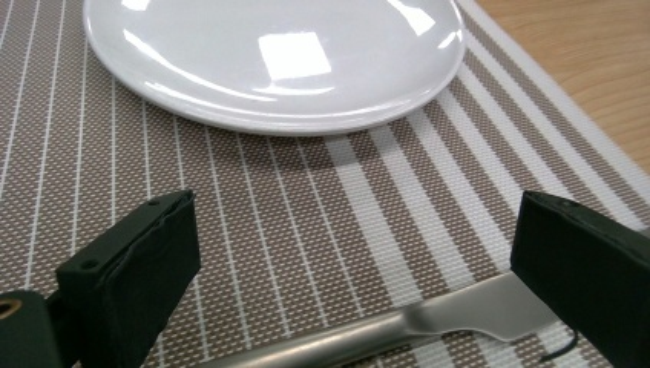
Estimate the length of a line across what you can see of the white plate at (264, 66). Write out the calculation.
True span ≈ 15.9 cm
Opposite edges: (108, 67), (457, 67)
Span in pixels = 457 − 108 = 349 px
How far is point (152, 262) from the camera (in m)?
0.066
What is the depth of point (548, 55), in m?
0.214
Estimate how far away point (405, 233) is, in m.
0.132
